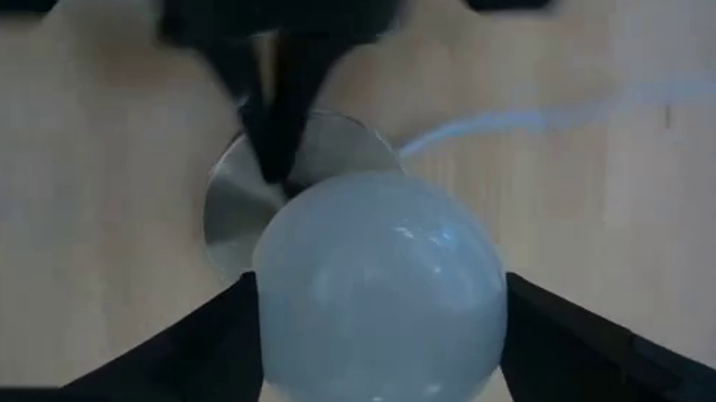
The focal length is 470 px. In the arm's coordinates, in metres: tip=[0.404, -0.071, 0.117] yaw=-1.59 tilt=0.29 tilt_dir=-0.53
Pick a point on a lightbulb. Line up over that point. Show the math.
Lightbulb: at (376, 307)
Spot straight below the gripper: (379, 284)
Gap right in the image ~ -0.005 m
Gap up in the image ~ 0.002 m
Image right, in the arm's axes = (cos(yaw), sin(yaw)) = (cos(-1.59), sin(-1.59)) = (-0.019, -1.000)
Image up, in the arm's axes = (-sin(yaw), cos(yaw)) = (1.000, -0.019)
Move = gap right * image right + gap up * image up = -0.005 * (-0.019, -1.000) + 0.002 * (1.000, -0.019) = (0.002, 0.005) m
Target = tip + move = (0.404, -0.071) + (0.002, 0.005) = (0.406, -0.066) m
Length of the move = sqrt(0.002**2 + 0.005**2) = 0.005 m
Lined up to begin with (within 0.02 m)? 0.005 < 0.02, so yes
